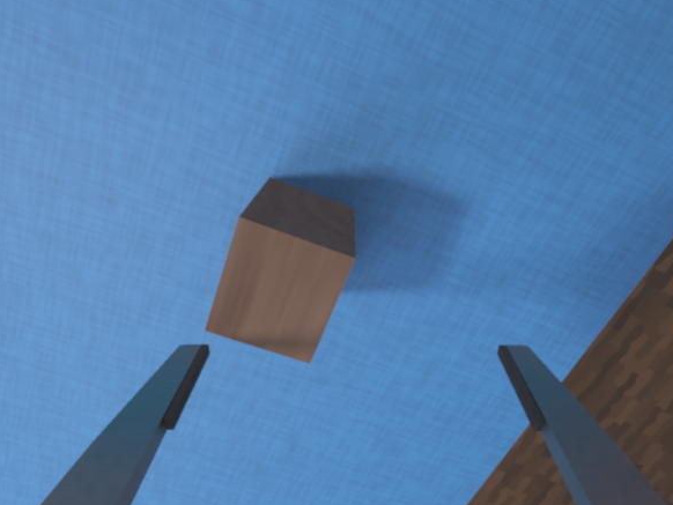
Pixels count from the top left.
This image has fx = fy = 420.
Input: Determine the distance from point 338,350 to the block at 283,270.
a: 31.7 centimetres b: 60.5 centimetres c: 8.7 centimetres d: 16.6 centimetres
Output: c
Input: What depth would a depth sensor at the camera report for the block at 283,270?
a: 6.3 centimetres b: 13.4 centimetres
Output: b
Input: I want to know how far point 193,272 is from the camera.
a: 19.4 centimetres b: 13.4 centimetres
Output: a
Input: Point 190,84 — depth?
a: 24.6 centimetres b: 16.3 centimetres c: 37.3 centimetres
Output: b
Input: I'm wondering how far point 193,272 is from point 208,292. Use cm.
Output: 1.2 centimetres
